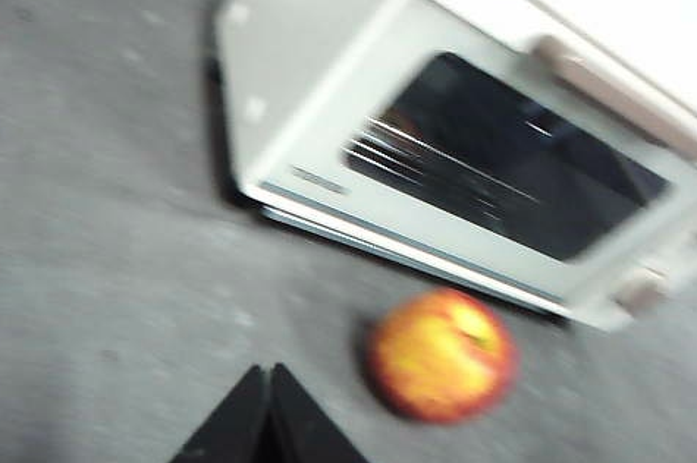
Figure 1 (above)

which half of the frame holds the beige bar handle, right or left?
right
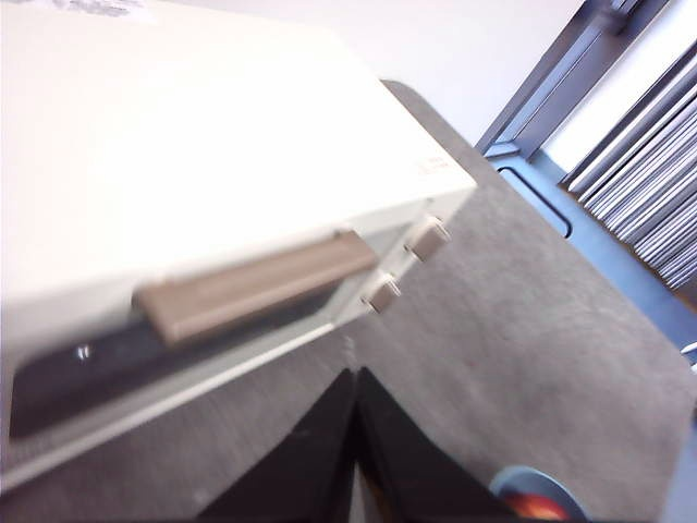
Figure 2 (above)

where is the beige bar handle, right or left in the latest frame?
left
